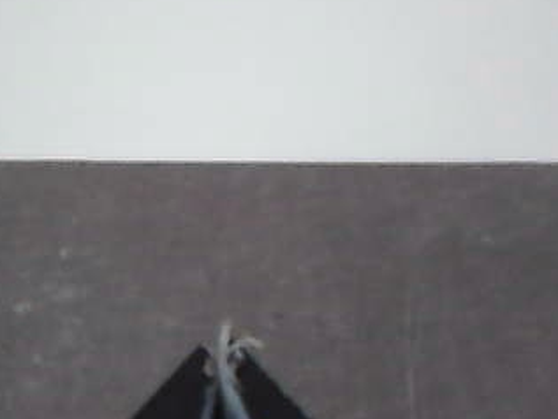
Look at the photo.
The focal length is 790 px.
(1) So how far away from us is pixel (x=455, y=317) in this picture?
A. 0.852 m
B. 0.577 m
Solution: B. 0.577 m
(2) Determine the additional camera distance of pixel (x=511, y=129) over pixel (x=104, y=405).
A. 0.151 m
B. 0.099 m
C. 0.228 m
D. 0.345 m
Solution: D. 0.345 m
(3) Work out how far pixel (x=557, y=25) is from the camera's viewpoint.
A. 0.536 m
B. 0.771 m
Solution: B. 0.771 m
